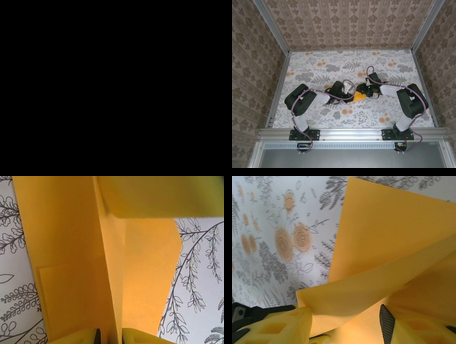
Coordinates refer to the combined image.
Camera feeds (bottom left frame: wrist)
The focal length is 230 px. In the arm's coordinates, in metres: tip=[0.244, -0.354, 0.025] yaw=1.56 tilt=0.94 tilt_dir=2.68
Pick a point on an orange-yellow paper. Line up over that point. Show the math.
Orange-yellow paper: at (61, 229)
Spot straight below the gripper: (109, 338)
Offset right in the picture ≈ -0.021 m
Offset up in the picture ≈ 0.046 m
Picture right, in the arm's axes = (cos(yaw), sin(yaw)) = (cos(1.56), sin(1.56)) = (0.011, 1.000)
Picture up, in the arm's axes = (-sin(yaw), cos(yaw)) = (-1.000, 0.011)
Move = offset right · picture right + offset up · picture up = -0.021 · (0.011, 1.000) + 0.046 · (-1.000, 0.011) = (-0.046, -0.020) m
Goal = tip + move = (0.244, -0.354) + (-0.046, -0.020) = (0.198, -0.374) m
Length of the move = √((-0.046)² + (-0.020)²) = 0.050 m
Lined up before the move (within 0.02 m)? 0.050 ≥ 0.02, so no
